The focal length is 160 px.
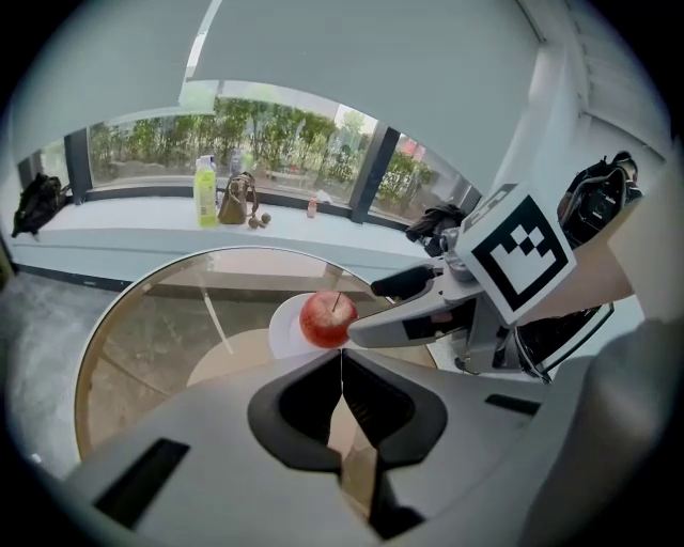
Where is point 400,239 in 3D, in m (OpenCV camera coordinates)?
(0.356, -0.208, 0.968)

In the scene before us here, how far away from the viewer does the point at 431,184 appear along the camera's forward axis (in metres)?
1.029

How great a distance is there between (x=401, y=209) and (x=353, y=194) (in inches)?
17.27

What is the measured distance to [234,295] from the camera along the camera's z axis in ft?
0.900

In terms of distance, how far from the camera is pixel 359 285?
0.399 metres

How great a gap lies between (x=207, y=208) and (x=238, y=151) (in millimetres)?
459

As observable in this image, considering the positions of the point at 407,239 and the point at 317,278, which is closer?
the point at 317,278

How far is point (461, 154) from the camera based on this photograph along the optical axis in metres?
0.708

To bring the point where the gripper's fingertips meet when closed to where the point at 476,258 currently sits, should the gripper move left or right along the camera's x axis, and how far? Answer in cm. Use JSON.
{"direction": "right", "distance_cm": 7.4}

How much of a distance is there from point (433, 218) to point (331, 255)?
0.831 m

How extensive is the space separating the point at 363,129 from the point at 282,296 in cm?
92.5

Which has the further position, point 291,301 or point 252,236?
point 252,236

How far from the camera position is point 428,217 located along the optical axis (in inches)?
41.18

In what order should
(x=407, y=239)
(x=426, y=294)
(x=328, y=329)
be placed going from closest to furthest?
(x=426, y=294) < (x=328, y=329) < (x=407, y=239)

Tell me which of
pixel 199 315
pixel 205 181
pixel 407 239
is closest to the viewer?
pixel 199 315

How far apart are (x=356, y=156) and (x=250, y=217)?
2.151 ft

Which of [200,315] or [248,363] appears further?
[200,315]

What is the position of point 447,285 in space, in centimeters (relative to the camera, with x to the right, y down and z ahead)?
(8.5, 1.0, 11.9)

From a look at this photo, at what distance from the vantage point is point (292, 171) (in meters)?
0.774

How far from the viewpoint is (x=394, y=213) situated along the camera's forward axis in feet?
3.643

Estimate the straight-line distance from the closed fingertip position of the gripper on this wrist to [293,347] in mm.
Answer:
147

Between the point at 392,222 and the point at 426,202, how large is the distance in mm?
394

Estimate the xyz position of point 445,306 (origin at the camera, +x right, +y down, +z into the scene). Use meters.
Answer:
(0.077, 0.025, 0.109)

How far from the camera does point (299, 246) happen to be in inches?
24.00

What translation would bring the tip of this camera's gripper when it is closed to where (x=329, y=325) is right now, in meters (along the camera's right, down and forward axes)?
(-0.025, 0.013, 0.089)

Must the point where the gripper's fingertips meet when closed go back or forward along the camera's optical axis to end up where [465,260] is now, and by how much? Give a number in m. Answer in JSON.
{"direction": "back", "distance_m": 0.023}

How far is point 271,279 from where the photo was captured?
33.0 cm
